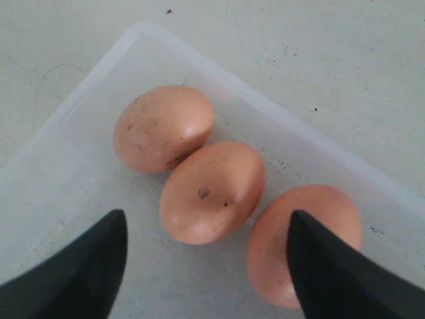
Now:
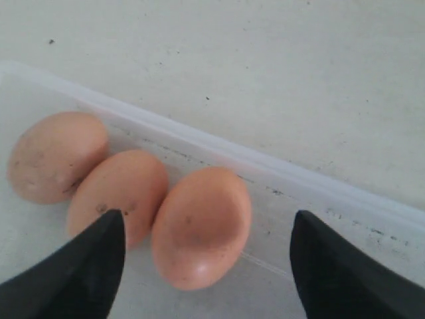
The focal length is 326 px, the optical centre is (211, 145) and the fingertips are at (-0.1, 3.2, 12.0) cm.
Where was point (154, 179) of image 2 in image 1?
[258, 177]
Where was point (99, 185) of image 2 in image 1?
[203, 167]
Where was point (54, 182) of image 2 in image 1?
[161, 152]
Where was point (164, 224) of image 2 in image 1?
[267, 230]
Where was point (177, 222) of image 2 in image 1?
[281, 233]
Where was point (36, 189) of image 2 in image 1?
[142, 156]
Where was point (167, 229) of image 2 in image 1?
[270, 237]
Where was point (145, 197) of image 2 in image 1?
[246, 192]
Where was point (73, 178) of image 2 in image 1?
[179, 152]
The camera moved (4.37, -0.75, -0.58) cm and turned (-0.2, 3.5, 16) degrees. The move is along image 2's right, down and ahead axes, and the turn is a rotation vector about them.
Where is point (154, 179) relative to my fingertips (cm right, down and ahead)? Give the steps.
Same point in image 1: (258, 177)
Lens distortion: small
Without the rotation = (258, 177) rotated by (0.2, -3.5, -16) degrees = (245, 164)
Shift in x = 245 - 154 = 91 px
Pixels from centre = 245 - 211 = 34 px
Depth = (focal length * move right - pixels from centre * move ahead) / shift = (326 * 4.37 - 34 * (-0.58)) / 91 = (1424.62 - (-19.72)) / 91 = 1444.34 / 91 = 15.9 cm
Right of the camera = (x - centre x) * depth / focal length = (154 - 211) * 15.9 / 326 = -2.8 cm
Down from the camera = (y - centre y) * depth / focal length = (179 - 145) * 15.9 / 326 = 1.7 cm
From the fingertips = (right, down, depth) - fingertips = (-2.8, 1.7, 15.9) - (-0.1, 3.2, 12.0) = (-2.7, -1.5, 3.9) cm
Between the fingers? no
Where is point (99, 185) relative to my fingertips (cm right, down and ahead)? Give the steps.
Same point in image 1: (203, 167)
Lens distortion: small
Without the rotation = (203, 167) rotated by (0.2, -3.5, -16) degrees = (190, 170)
Shift in x = 190 - 99 = 91 px
Pixels from centre = 190 - 211 = -21 px
Depth = (focal length * move right - pixels from centre * move ahead) / shift = (326 * 4.37 - (-21) * (-0.58)) / 91 = (1424.62 - 12.18) / 91 = 1412.44 / 91 = 15.5 cm
Right of the camera = (x - centre x) * depth / focal length = (99 - 211) * 15.5 / 326 = -5.3 cm
Down from the camera = (y - centre y) * depth / focal length = (185 - 145) * 15.5 / 326 = 1.9 cm
From the fingertips = (right, down, depth) - fingertips = (-5.3, 1.9, 15.5) - (-0.1, 3.2, 12.0) = (-5.2, -1.3, 3.5) cm
Between the fingers? no
